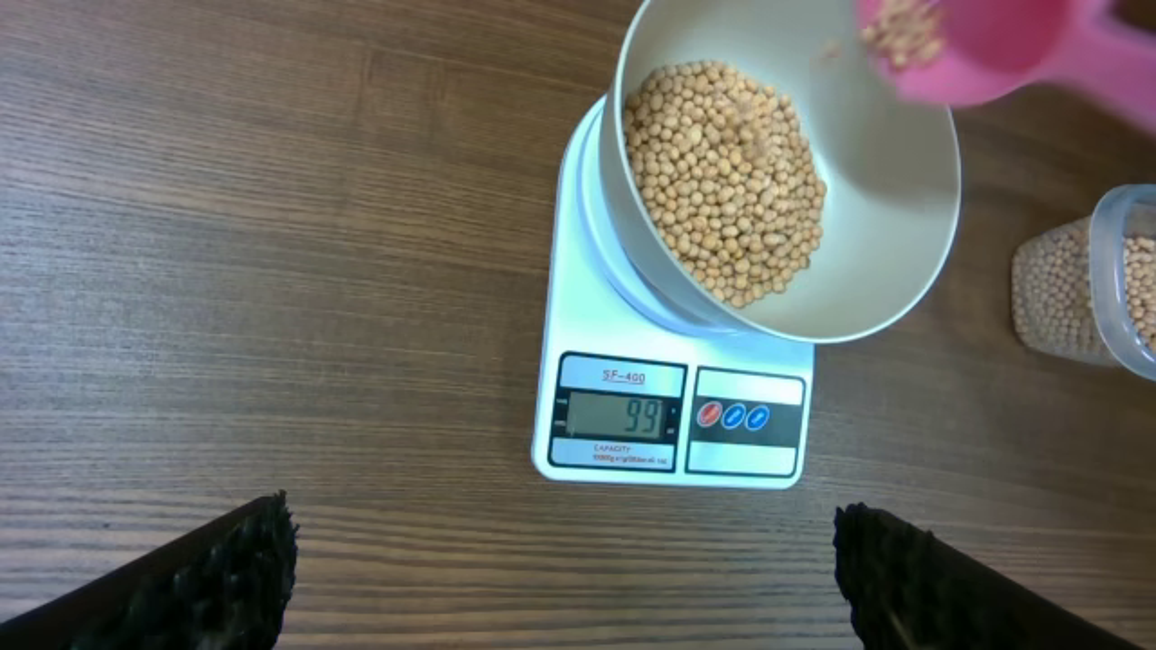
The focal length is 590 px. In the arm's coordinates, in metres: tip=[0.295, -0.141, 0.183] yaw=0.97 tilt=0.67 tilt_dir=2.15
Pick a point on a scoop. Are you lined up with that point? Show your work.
Scoop: pixel (1021, 42)
Where the gripper would land, going straight down: (458, 455)
Error right in the image ~ 0.152 m
Error up in the image ~ 0.137 m
Image right, in the arm's axes = (cos(yaw), sin(yaw)) = (cos(0.97), sin(0.97)) = (0.565, 0.825)
Image up, in the arm's axes = (-sin(yaw), cos(yaw)) = (-0.825, 0.565)
Move = error right * image right + error up * image up = 0.152 * (0.565, 0.825) + 0.137 * (-0.825, 0.565) = (-0.027, 0.203) m
Goal = tip + move = (0.295, -0.141) + (-0.027, 0.203) = (0.268, 0.062) m
Distance to move = sqrt((-0.027)**2 + 0.203**2) = 0.205 m
Lined up (within 0.02 m)? 0.205 >= 0.02, so no
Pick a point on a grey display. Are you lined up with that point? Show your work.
Grey display: pixel (624, 416)
Where the gripper would land, going straight down: (458, 455)
Error right in the image ~ 0.079 m
Error up in the image ~ 0.020 m
Image right, in the arm's axes = (cos(yaw), sin(yaw)) = (cos(0.97), sin(0.97)) = (0.565, 0.825)
Image up, in the arm's axes = (-sin(yaw), cos(yaw)) = (-0.825, 0.565)
Move = error right * image right + error up * image up = 0.079 * (0.565, 0.825) + 0.020 * (-0.825, 0.565) = (0.028, 0.076) m
Goal = tip + move = (0.295, -0.141) + (0.028, 0.076) = (0.323, -0.065) m
Distance to move = sqrt(0.028**2 + 0.076**2) = 0.081 m
Lined up (within 0.02 m)? 0.081 >= 0.02, so no
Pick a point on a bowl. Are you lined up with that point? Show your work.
Bowl: pixel (885, 147)
Where the gripper would land, going straight down: (458, 455)
Error right in the image ~ 0.192 m
Error up in the image ~ 0.153 m
Image right, in the arm's axes = (cos(yaw), sin(yaw)) = (cos(0.97), sin(0.97)) = (0.565, 0.825)
Image up, in the arm's axes = (-sin(yaw), cos(yaw)) = (-0.825, 0.565)
Move = error right * image right + error up * image up = 0.192 * (0.565, 0.825) + 0.153 * (-0.825, 0.565) = (-0.018, 0.245) m
Goal = tip + move = (0.295, -0.141) + (-0.018, 0.245) = (0.277, 0.104) m
Distance to move = sqrt((-0.018)**2 + 0.245**2) = 0.246 m
Lined up (within 0.02 m)? 0.246 >= 0.02, so no
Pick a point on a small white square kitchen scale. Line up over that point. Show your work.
Small white square kitchen scale: pixel (672, 394)
Where the gripper would land, going straight down: (458, 455)
Error right in the image ~ 0.104 m
Error up in the image ~ 0.031 m
Image right, in the arm's axes = (cos(yaw), sin(yaw)) = (cos(0.97), sin(0.97)) = (0.565, 0.825)
Image up, in the arm's axes = (-sin(yaw), cos(yaw)) = (-0.825, 0.565)
Move = error right * image right + error up * image up = 0.104 * (0.565, 0.825) + 0.031 * (-0.825, 0.565) = (0.033, 0.103) m
Goal = tip + move = (0.295, -0.141) + (0.033, 0.103) = (0.328, -0.038) m
Distance to move = sqrt(0.033**2 + 0.103**2) = 0.108 m
Lined up before moving (within 0.02 m)? 0.108 >= 0.02, so no
